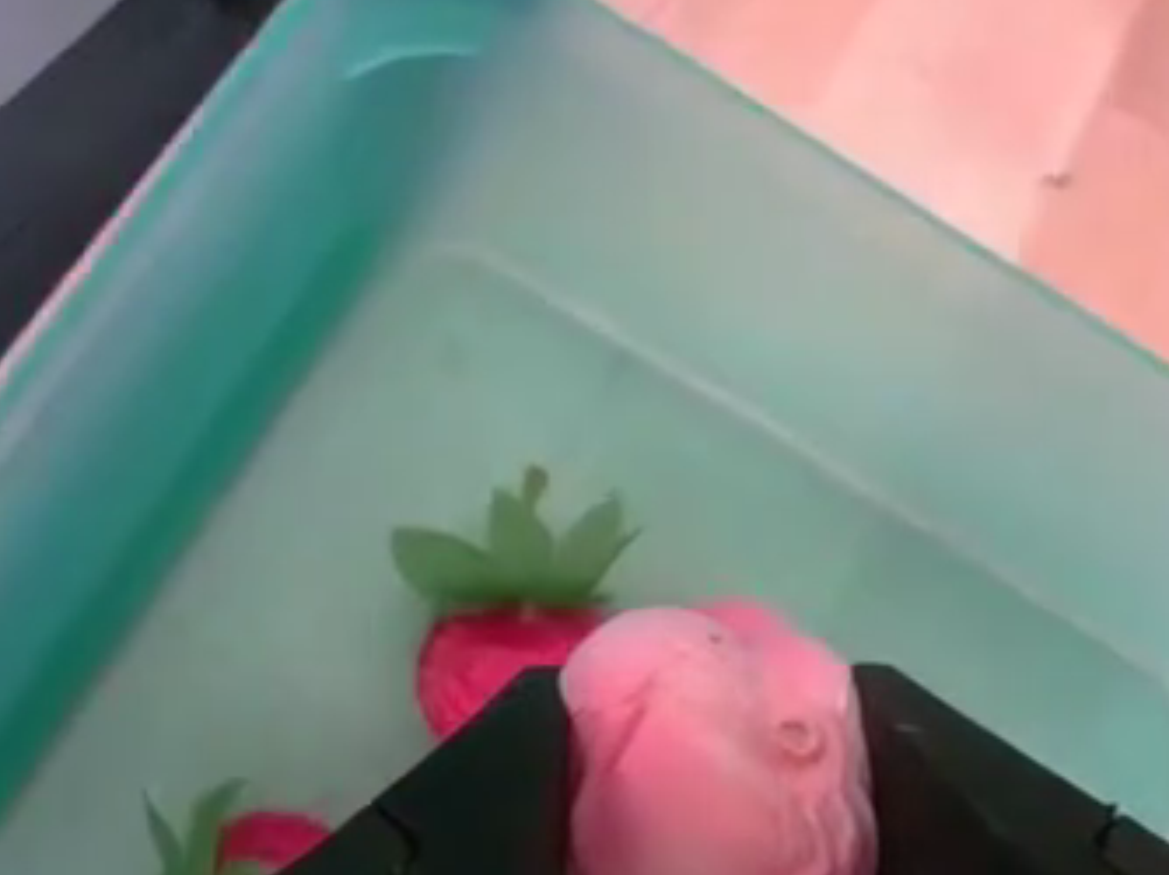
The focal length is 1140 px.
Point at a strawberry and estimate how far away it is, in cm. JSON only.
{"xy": [512, 586], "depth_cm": 17.9}
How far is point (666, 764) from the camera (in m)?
0.088
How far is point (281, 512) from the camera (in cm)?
17.5
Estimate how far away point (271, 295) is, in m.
0.165
